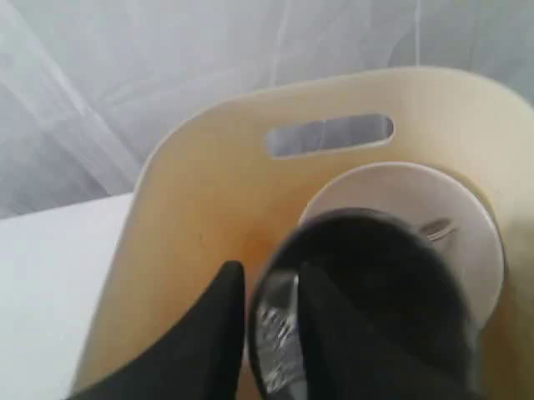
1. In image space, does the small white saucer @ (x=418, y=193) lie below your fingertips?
no
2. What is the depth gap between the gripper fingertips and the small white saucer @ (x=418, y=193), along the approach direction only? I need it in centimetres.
12.4
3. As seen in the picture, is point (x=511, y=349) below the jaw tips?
yes
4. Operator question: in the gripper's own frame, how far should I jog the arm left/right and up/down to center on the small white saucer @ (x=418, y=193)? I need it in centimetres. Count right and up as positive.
(8.8, -2.0)
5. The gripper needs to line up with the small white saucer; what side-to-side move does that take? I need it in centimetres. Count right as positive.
8.8
